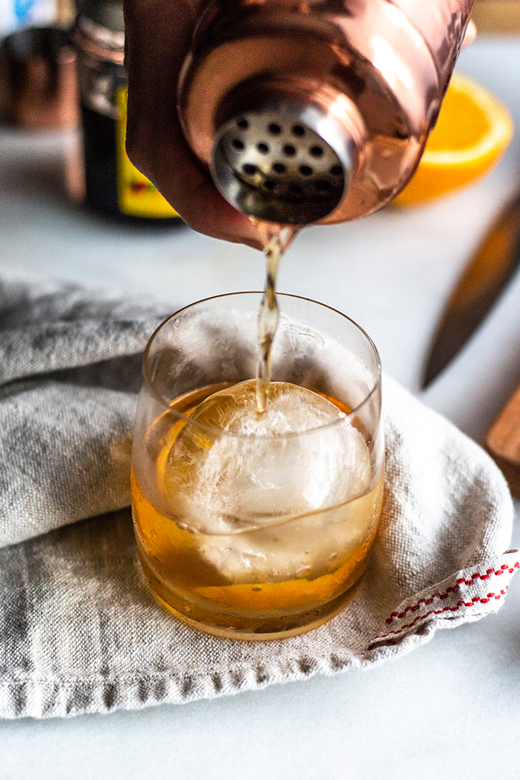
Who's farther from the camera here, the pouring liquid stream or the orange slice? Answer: the orange slice
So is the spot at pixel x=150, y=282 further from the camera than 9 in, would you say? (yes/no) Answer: yes
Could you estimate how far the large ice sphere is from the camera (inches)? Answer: I'd say 13.9 in.
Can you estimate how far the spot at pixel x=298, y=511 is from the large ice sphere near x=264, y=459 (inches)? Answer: Just about 0.7 in.
